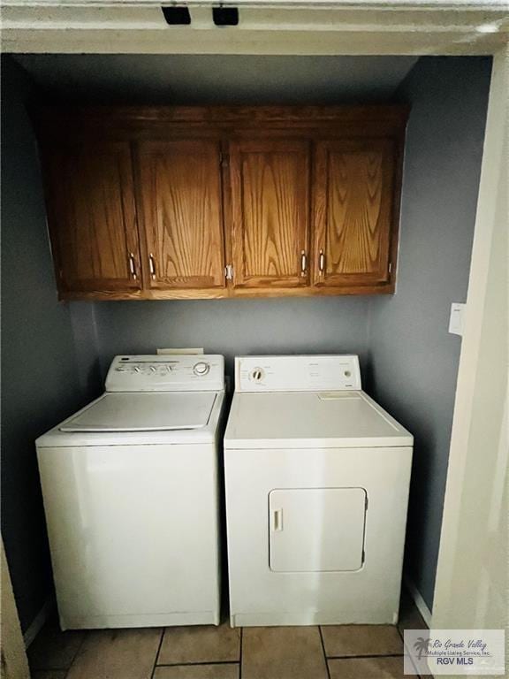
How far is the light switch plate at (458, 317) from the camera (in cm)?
121.1
